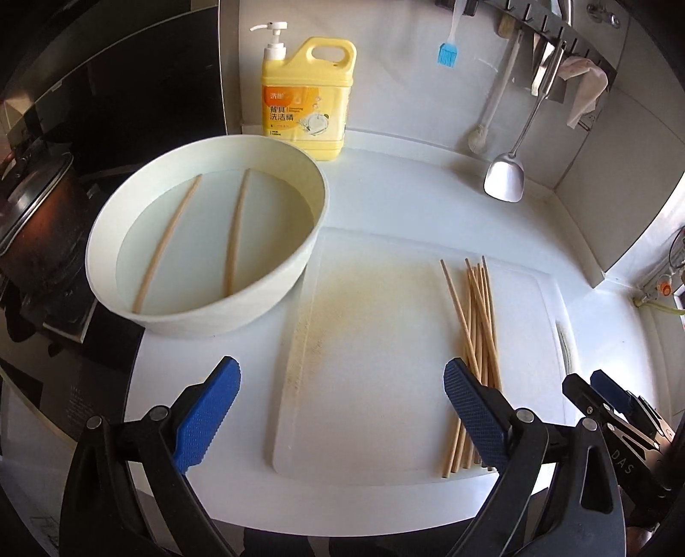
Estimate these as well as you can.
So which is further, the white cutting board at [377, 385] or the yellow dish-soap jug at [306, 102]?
The yellow dish-soap jug.
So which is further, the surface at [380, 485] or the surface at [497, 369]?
The surface at [497, 369].
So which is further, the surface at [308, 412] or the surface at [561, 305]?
The surface at [561, 305].
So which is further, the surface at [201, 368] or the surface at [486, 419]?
The surface at [201, 368].
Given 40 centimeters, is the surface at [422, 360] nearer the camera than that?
Yes.
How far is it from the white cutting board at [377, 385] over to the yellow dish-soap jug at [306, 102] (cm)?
38.3 centimeters.
